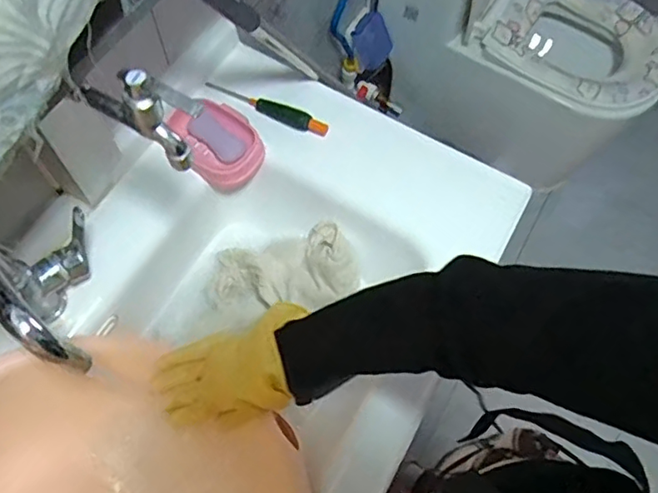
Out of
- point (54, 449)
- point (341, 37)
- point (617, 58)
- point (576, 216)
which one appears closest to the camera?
point (54, 449)

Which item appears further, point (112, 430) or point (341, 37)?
point (341, 37)

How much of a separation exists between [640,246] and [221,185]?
1460 mm

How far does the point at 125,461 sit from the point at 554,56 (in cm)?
137.6

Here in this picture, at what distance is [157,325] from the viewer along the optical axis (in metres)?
0.770

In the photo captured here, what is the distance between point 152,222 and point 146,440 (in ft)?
0.904

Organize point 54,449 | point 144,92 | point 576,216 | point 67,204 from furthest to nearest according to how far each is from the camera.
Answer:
point 576,216 > point 67,204 > point 54,449 > point 144,92

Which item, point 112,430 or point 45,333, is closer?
point 45,333

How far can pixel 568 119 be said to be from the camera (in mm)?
1376

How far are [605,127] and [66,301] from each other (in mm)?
1228

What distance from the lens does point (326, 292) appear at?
786mm

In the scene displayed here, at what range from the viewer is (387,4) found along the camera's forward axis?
4.422 ft

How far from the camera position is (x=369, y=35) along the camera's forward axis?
1.444 metres

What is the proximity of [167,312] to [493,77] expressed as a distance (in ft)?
3.181

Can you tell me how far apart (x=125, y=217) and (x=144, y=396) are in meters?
0.226

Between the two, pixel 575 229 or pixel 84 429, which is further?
pixel 575 229

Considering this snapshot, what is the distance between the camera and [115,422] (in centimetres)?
65.9

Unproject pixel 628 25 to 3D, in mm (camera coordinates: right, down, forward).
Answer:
(713, -527, 1364)

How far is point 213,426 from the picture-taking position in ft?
2.242

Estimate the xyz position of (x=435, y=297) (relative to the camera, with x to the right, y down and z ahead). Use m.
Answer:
(0.082, 0.040, 0.443)

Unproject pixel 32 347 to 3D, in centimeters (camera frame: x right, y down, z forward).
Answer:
(-23.5, 8.0, 45.4)

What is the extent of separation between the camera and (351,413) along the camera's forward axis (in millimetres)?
615

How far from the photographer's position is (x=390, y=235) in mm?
752
